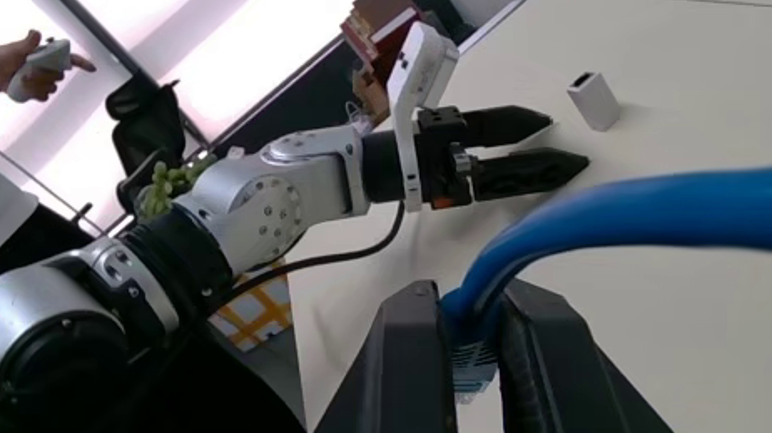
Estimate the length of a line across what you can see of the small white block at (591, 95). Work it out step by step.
Actual size ≈ 3.9 cm
Edges: (581, 78), (611, 126)
Size in the image = √((611 - 581)² + (126 - 78)²) = 57 px
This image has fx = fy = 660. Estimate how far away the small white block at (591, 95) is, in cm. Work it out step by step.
Depth = focal length · actual size / size in the image = 660 · 3.9 / 57 = 45.2 cm
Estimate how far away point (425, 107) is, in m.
0.429
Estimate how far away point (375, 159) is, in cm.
43.6
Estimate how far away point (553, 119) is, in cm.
50.2
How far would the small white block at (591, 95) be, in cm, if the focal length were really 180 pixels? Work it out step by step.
Depth = focal length · actual size / size in the image = 180 · 3.9 / 57 = 12.3 cm
